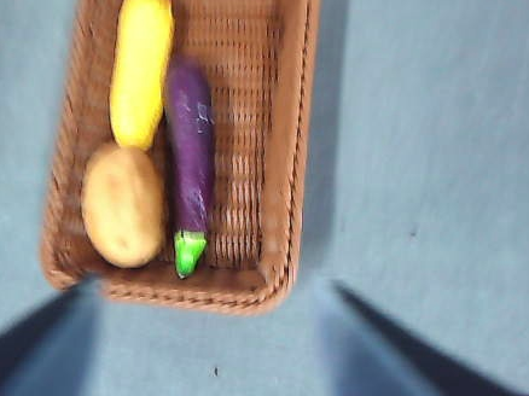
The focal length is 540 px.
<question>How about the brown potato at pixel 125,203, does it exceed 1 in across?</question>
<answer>Yep</answer>
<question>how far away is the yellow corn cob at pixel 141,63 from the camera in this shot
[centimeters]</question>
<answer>44.1</answer>
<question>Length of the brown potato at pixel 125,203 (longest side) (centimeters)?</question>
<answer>9.2</answer>
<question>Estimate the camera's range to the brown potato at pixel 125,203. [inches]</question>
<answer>15.9</answer>
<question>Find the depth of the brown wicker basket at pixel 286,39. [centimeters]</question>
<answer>44.3</answer>
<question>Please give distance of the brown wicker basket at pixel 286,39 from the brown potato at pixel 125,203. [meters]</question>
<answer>0.186</answer>
